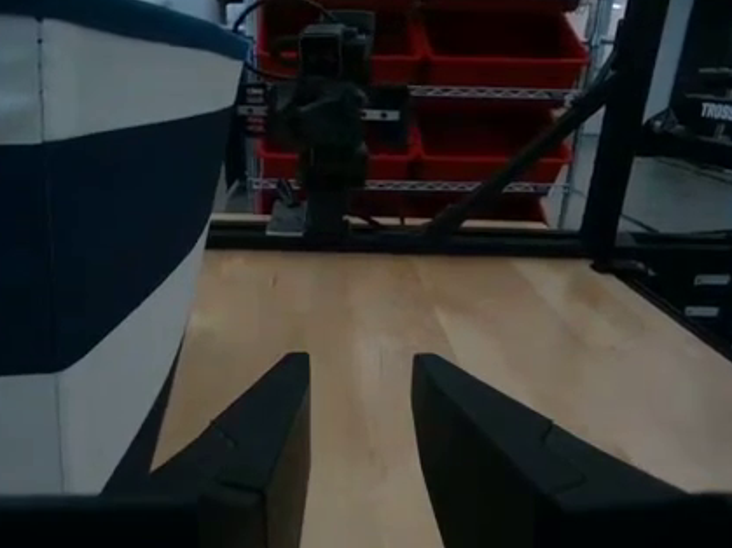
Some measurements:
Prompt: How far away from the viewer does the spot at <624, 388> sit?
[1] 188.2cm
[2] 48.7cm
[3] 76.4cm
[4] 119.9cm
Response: [2]

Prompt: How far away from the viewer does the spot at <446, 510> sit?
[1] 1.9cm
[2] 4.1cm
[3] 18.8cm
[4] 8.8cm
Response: [4]

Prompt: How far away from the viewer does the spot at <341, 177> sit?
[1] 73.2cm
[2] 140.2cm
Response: [1]

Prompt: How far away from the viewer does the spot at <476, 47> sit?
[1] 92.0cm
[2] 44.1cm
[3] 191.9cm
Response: [3]

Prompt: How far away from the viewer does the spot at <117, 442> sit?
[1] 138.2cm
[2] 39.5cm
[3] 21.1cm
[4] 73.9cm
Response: [3]

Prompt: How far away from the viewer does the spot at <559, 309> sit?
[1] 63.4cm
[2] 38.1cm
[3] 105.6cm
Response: [1]

